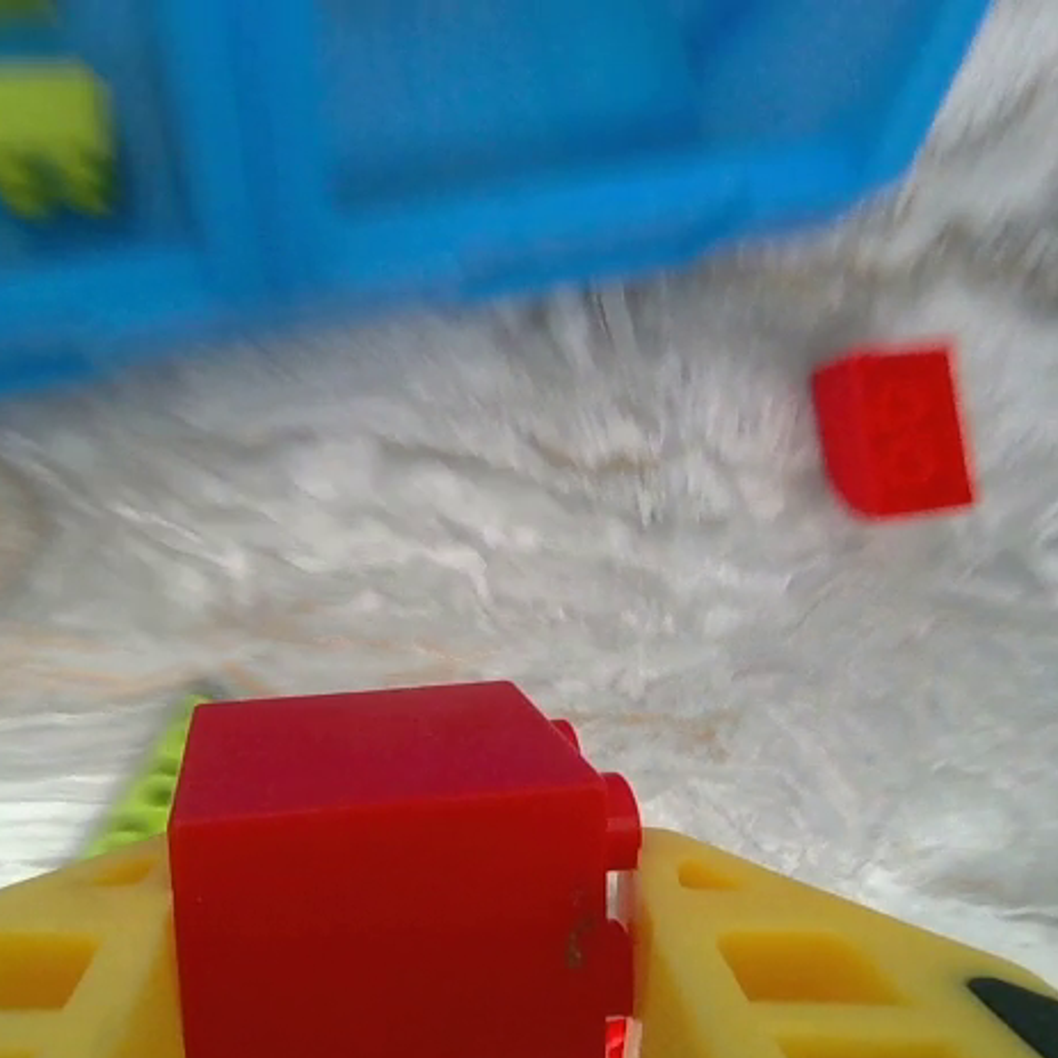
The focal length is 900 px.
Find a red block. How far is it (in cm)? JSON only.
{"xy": [394, 855], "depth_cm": 7.6}
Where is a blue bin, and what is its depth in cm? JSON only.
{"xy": [519, 158], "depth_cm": 25.5}
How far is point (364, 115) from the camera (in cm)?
24.8
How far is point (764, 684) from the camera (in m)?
0.26
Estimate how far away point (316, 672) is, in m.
0.24
